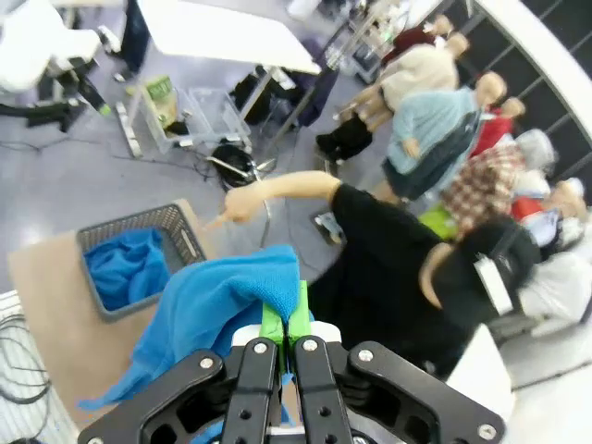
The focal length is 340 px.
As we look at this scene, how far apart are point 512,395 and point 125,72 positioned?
3.631m

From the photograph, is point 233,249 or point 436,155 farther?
point 233,249

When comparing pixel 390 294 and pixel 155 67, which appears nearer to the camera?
pixel 390 294

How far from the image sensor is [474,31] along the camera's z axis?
510.9cm

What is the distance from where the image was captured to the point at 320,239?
8.466 feet

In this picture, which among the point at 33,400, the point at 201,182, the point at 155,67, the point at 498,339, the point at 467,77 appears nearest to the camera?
the point at 33,400

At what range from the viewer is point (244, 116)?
2.596 meters

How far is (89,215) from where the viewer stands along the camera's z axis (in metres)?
1.652

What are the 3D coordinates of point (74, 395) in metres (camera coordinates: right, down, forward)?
(-0.511, 0.381, 0.588)

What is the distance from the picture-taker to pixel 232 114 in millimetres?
2615

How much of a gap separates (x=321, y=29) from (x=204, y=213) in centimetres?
506.3

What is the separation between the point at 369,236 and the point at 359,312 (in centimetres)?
22.0

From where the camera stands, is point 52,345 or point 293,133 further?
point 293,133

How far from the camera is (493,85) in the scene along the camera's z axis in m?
1.590

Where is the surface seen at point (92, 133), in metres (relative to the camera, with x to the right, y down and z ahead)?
(-1.356, -0.649, 1.886)

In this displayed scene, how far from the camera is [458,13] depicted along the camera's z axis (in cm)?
522.5

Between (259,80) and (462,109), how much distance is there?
1.600 m

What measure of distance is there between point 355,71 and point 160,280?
4.919 m

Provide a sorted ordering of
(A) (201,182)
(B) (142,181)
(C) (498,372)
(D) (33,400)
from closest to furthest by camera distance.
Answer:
(D) (33,400)
(C) (498,372)
(B) (142,181)
(A) (201,182)

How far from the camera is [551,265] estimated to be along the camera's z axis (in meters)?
2.270

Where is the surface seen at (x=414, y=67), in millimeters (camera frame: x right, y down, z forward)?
(983, -1339, 2412)

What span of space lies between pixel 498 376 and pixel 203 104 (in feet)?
9.534

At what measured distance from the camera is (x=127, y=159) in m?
1.961
